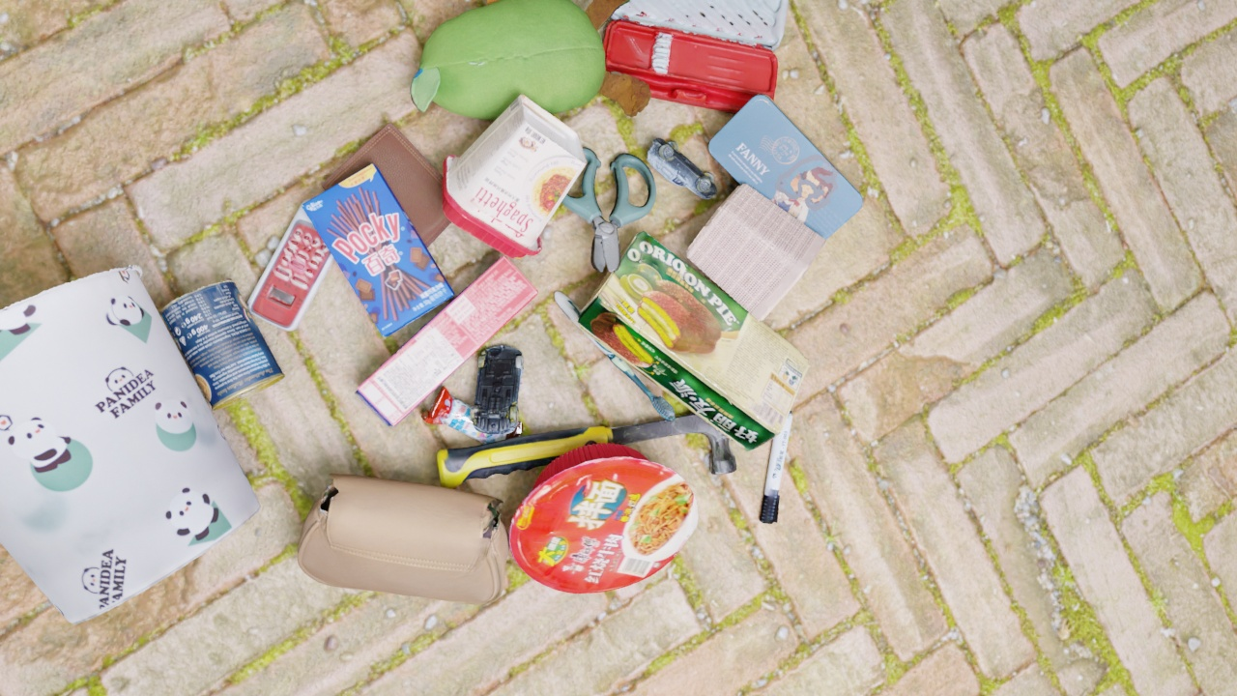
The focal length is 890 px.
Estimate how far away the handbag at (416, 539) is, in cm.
87.9
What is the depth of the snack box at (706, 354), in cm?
94.3
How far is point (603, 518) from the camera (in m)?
0.882
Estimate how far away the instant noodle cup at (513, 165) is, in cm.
88.9
